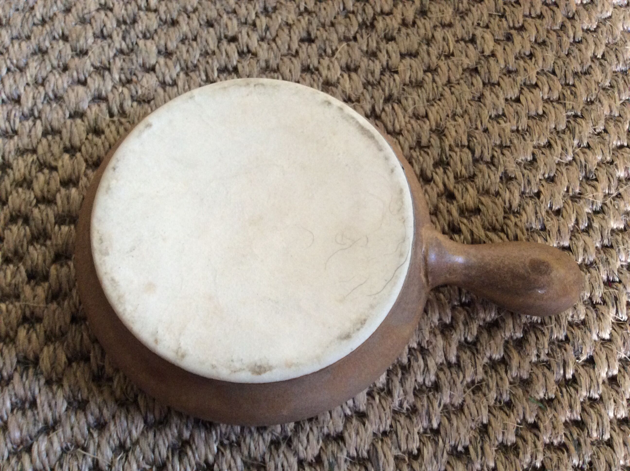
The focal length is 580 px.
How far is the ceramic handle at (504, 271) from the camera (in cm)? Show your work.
Edges: (425, 262), (583, 285)
Real size ≈ 6.9 cm
Size in the image = √((583 - 425)² + (285 - 262)²) = 160 px
Distance from the camera = focal length × real size / size in the image = 580 × 6.9 / 160 = 25.0 cm
